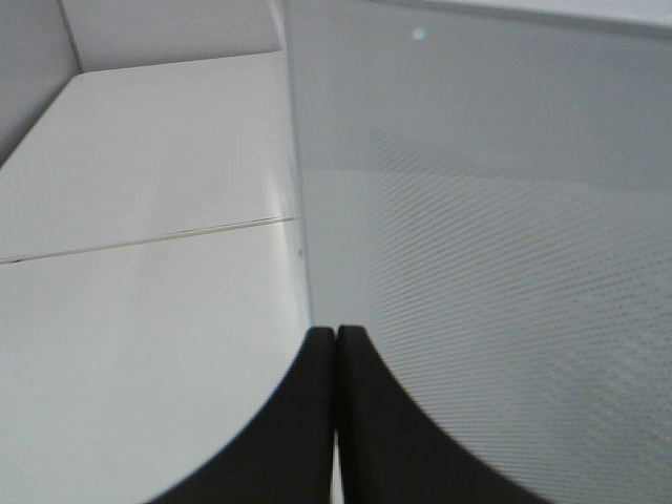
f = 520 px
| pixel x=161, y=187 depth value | 566 mm. |
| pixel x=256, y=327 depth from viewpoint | 382 mm. |
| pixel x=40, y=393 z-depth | 353 mm. |
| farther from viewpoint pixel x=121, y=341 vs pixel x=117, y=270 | Pixel x=117, y=270. |
